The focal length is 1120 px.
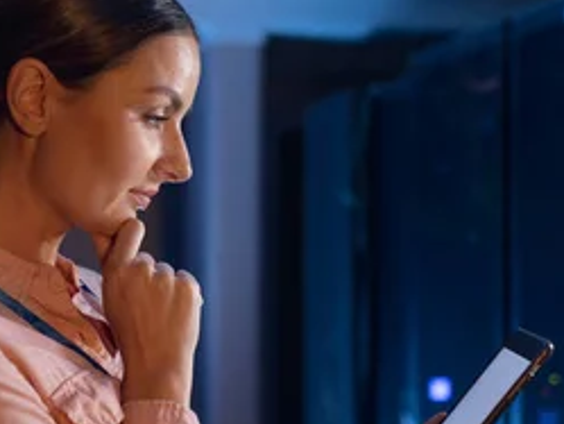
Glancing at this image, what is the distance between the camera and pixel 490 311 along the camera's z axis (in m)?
2.69

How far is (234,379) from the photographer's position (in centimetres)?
483

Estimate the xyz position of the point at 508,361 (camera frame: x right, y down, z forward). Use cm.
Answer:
(25, 16, 125)

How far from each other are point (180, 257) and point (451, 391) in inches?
93.7

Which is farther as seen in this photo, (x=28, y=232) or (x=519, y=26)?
(x=519, y=26)

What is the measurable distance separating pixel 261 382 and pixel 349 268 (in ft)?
4.62

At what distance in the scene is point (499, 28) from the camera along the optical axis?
2.69 meters

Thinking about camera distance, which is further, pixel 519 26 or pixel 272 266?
pixel 272 266

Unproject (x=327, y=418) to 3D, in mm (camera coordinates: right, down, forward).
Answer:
(155, 707, 3854)

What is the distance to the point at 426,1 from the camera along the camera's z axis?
17.0 ft

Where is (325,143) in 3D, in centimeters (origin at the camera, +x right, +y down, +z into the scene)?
(14, -23, 389)

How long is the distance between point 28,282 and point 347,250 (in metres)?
2.58

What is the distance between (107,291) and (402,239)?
7.66 ft

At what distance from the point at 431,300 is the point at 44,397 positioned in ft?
7.23

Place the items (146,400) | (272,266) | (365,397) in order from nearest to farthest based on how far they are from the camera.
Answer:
(146,400) < (365,397) < (272,266)

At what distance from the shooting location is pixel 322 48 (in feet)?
16.9

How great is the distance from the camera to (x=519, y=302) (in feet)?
8.32

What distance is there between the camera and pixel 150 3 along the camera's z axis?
107 cm

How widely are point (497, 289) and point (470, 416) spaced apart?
1.49m

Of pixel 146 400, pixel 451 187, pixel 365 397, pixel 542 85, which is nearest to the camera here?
pixel 146 400

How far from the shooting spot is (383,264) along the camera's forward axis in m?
3.44

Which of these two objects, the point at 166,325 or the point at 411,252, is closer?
the point at 166,325

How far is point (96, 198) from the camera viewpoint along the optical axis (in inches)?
42.5
